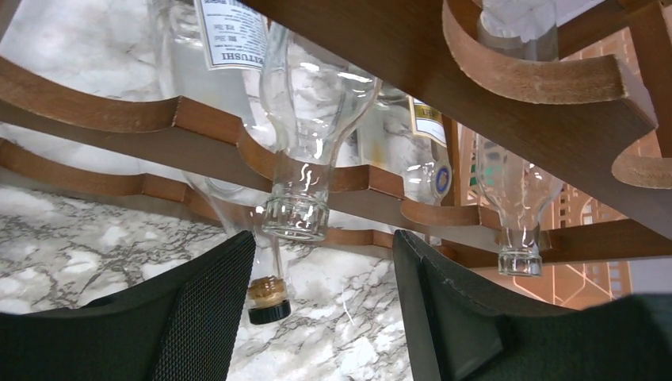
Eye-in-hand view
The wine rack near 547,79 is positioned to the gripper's right.
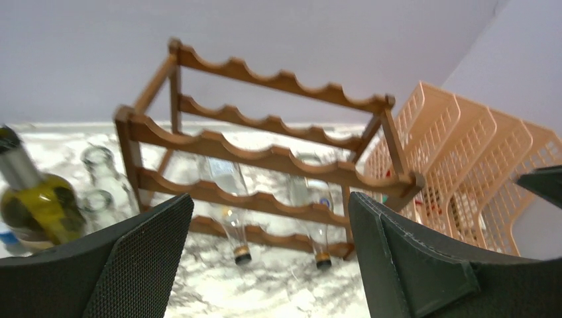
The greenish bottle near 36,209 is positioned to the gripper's left.
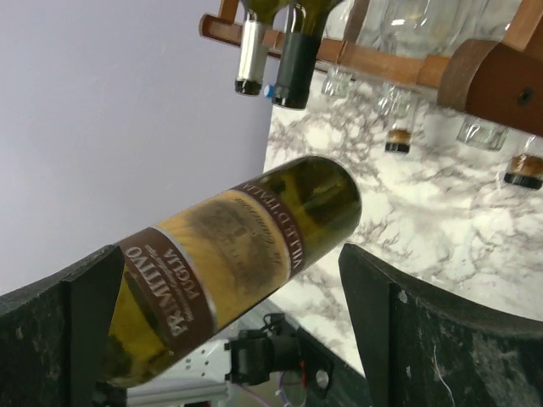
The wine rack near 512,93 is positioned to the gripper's right.
